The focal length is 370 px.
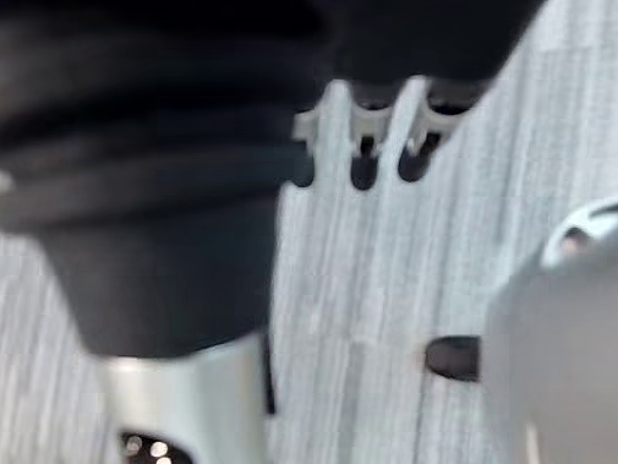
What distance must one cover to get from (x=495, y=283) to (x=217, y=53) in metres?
0.57

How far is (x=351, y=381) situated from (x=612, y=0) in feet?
2.30

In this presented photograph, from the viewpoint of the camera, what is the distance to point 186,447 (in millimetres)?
88

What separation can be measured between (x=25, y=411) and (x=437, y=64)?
135.3cm

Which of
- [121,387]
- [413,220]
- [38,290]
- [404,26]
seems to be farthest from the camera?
[38,290]

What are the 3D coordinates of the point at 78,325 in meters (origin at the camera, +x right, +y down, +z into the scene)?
(-0.063, 0.025, 0.097)

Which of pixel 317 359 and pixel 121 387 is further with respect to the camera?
pixel 317 359

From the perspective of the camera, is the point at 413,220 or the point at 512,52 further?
the point at 413,220

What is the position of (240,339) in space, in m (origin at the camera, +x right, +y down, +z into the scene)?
(-0.019, 0.029, 0.096)

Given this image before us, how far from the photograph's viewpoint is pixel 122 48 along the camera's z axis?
0.07m

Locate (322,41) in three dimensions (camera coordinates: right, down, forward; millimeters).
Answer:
(3, -40, 82)

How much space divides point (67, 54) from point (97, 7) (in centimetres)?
1.0

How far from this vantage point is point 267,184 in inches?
3.52

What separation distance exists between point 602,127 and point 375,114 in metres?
0.58

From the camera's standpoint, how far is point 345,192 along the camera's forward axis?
0.70 m

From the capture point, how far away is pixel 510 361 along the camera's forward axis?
0.16m

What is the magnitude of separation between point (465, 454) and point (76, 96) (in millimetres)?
619

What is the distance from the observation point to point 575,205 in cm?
53.1

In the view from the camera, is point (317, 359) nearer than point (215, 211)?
No

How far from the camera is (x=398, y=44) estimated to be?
0.244 feet

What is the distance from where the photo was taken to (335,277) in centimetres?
66.6

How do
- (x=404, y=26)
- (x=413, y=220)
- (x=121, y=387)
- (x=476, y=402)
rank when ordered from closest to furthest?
(x=404, y=26) < (x=121, y=387) < (x=476, y=402) < (x=413, y=220)

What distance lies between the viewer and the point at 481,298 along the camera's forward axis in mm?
552
